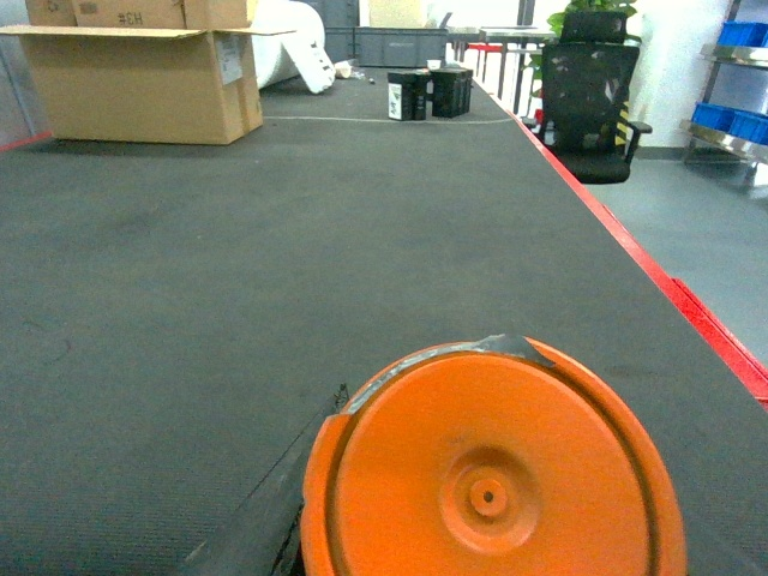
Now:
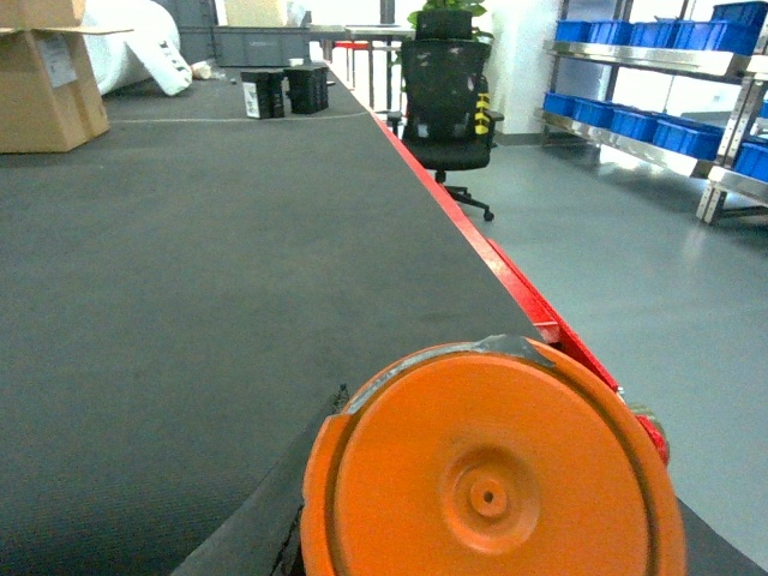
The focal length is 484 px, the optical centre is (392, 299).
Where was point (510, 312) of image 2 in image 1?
[719, 376]
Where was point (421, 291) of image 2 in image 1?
[602, 333]
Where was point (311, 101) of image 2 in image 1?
[453, 104]
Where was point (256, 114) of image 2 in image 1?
[397, 116]
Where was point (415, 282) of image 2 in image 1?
[593, 322]
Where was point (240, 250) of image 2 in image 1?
[395, 261]
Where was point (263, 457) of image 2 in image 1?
hidden
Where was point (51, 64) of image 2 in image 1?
[224, 63]
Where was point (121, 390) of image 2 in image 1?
[288, 409]
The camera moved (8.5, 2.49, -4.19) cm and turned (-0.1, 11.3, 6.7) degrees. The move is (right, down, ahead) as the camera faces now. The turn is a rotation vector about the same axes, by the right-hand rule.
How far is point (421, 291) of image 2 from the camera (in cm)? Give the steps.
Same point in image 1: (602, 333)
Lens distortion: small
With the camera's turn undone = (602, 333) rotated by (0.1, -11.3, -6.7) degrees = (499, 312)
Disparity in x = 499 - 421 = 78 px
Pixels from centre = 499 - 392 = 107 px
Depth = (focal length * move right - pixels from centre * move ahead) / disparity = (484 * 8.5 - 107 * (-4.19)) / 78 = (4114 - (-448.33)) / 78 = 4562.33 / 78 = 58.5 cm
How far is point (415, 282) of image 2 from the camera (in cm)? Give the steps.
Same point in image 1: (593, 322)
Lens distortion: small
With the camera's turn undone = (593, 322) rotated by (0.1, -11.3, -6.7) degrees = (490, 303)
Disparity in x = 490 - 415 = 75 px
Pixels from centre = 490 - 392 = 98 px
Depth = (focal length * move right - pixels from centre * move ahead) / disparity = (484 * 8.5 - 98 * (-4.19)) / 75 = (4114 - (-410.62)) / 75 = 4524.62 / 75 = 60.3 cm
